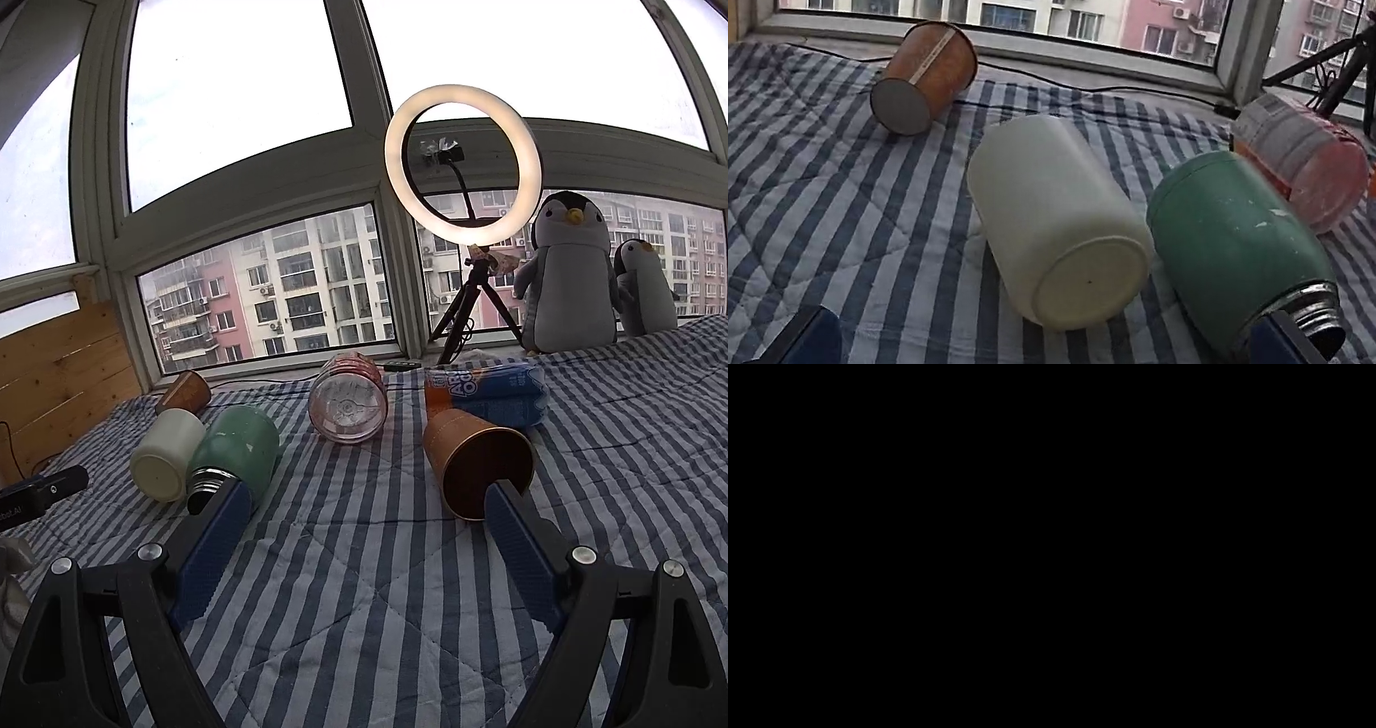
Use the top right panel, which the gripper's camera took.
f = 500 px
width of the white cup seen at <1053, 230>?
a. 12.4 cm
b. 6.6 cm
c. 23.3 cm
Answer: b. 6.6 cm
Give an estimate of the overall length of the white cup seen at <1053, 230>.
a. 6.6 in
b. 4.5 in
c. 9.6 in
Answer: b. 4.5 in
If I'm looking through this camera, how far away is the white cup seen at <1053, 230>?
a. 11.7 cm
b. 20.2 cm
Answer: b. 20.2 cm
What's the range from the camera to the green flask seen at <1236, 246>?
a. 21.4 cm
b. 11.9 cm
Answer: a. 21.4 cm
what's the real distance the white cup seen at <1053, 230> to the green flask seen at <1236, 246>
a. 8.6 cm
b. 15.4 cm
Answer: a. 8.6 cm
